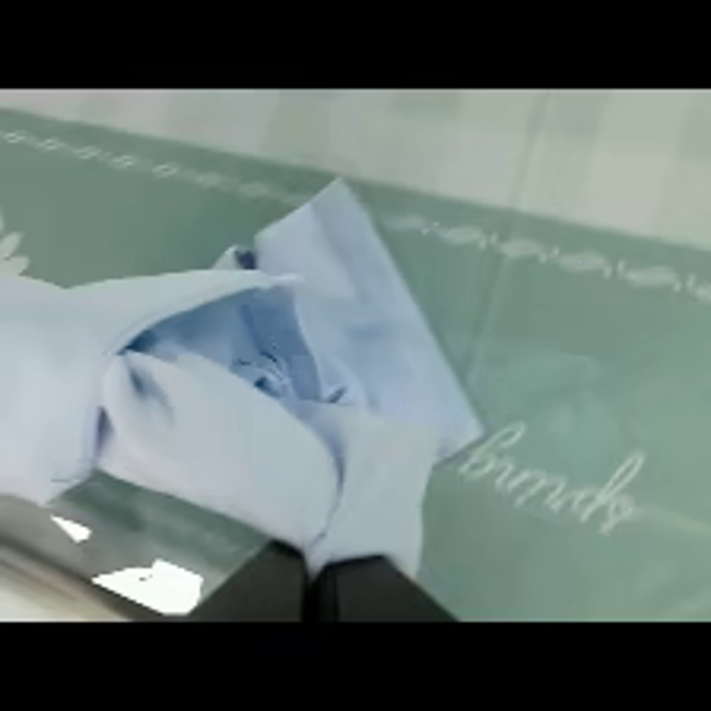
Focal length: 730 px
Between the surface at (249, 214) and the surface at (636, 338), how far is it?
24.0 centimetres
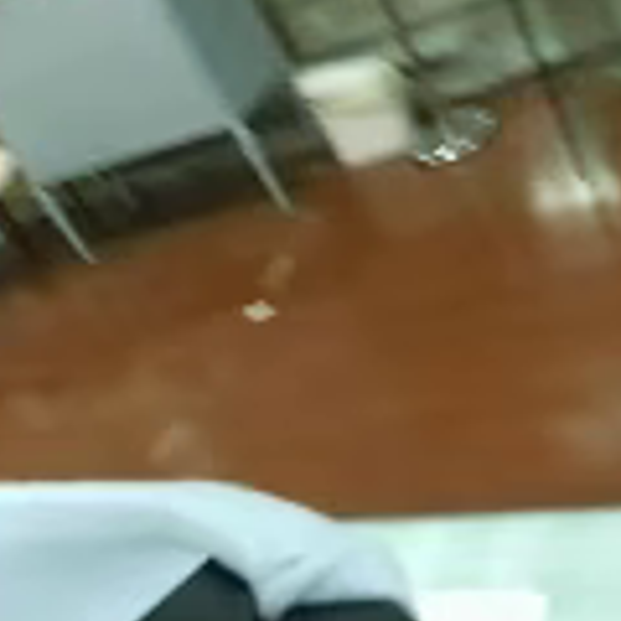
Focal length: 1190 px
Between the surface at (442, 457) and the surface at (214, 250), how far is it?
157.1 centimetres
